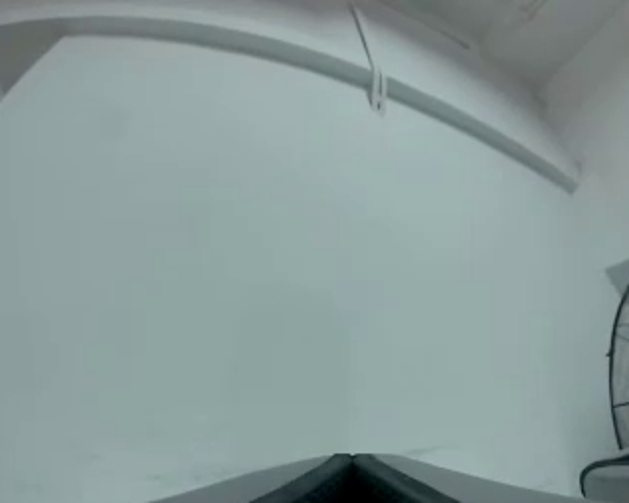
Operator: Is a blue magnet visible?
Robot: no
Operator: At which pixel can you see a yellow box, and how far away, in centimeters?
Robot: I can't see the yellow box here.
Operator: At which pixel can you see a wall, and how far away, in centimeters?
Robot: (196, 260), 49.0 cm
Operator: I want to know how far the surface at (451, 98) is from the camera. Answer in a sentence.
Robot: The surface at (451, 98) is at a depth of 109.2 cm.
